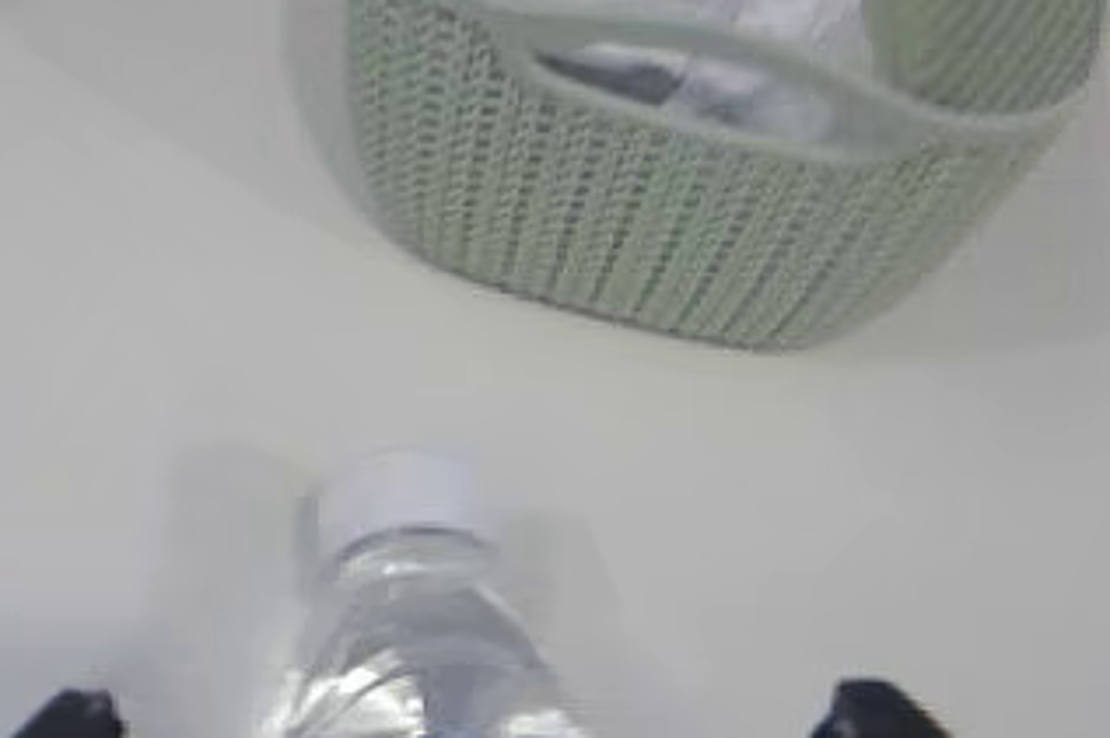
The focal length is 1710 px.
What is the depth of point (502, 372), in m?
0.37
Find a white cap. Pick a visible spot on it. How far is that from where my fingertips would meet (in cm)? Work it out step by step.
Where the fingertips would meet: at (461, 734), depth ≈ 12.1 cm
White cap: at (397, 491), depth ≈ 29.8 cm
Ahead = object depth - fingertip depth = 29.8 - 12.1 = 17.7 cm
Right of the fingertips ≈ -1.3 cm
Down from the fingertips ≈ -0.5 cm
Distance = √(ahead² + right² + down²) = √(17.7² + (-1.3)² + (-0.5)²) = 17.8 cm
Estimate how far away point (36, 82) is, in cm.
39.9
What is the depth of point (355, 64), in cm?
35.1
